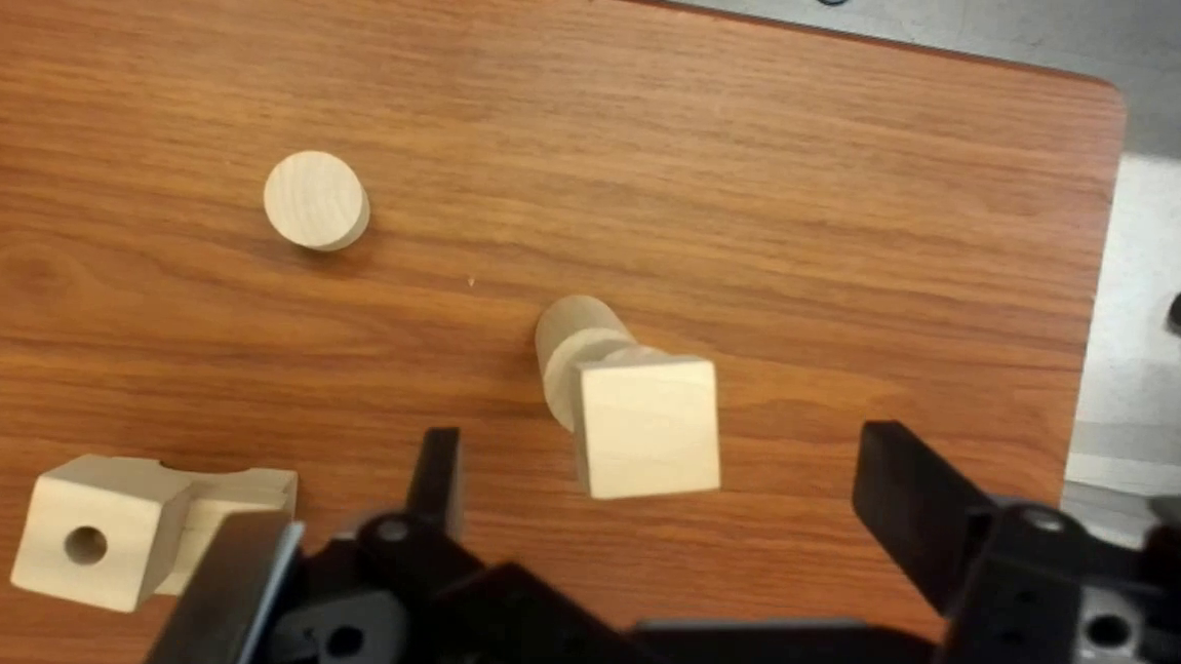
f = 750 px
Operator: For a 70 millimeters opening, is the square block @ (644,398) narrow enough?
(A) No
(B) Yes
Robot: B
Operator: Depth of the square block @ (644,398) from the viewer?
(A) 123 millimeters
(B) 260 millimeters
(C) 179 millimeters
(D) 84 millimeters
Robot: C
